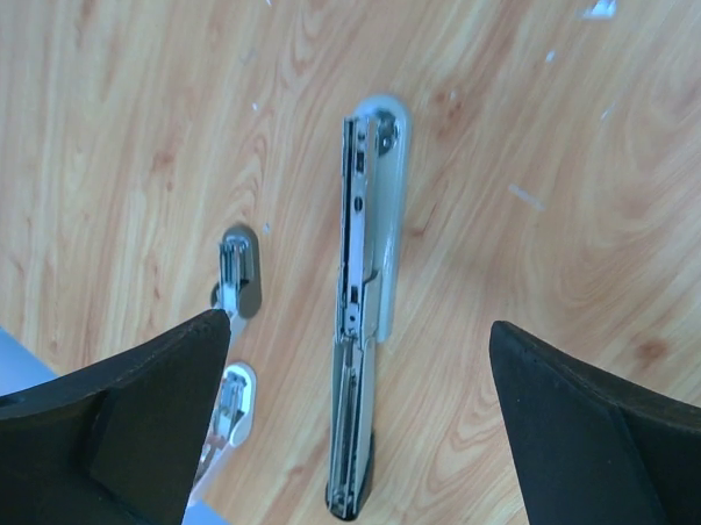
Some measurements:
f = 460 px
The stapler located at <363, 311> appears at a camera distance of 27.5 cm.
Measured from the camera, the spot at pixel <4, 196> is 45.8 cm away.
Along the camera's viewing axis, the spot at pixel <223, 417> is 36.6 cm out.
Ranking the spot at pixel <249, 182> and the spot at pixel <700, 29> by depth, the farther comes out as the spot at pixel <249, 182>.
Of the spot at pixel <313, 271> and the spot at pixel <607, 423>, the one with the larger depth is the spot at pixel <313, 271>.
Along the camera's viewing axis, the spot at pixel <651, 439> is 6.4 cm out.
